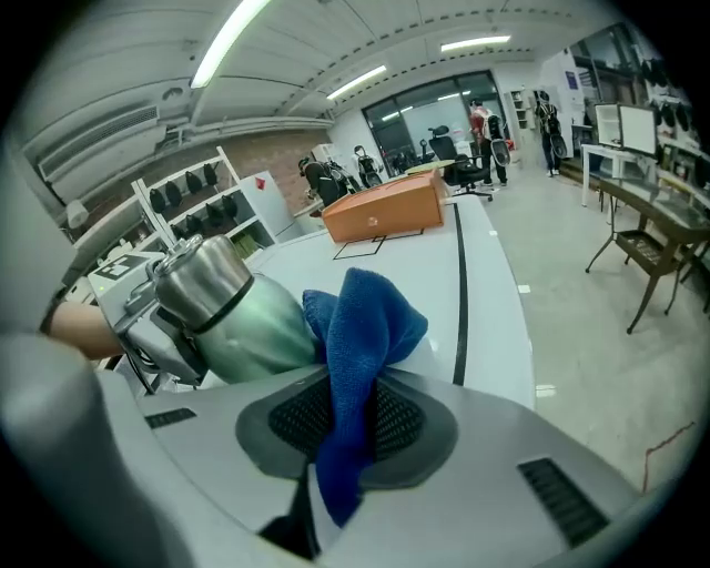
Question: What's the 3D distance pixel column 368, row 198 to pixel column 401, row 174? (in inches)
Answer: Close to 195 inches.

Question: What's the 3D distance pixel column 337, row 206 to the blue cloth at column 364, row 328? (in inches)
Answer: Close to 14 inches.

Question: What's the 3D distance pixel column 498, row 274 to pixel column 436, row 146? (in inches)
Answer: Close to 103 inches.

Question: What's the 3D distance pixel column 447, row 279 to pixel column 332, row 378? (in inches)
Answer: Close to 6 inches.

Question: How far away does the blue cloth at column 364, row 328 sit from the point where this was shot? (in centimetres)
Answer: Close to 9 centimetres.

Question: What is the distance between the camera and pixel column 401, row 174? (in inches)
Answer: I'd say 163 inches.

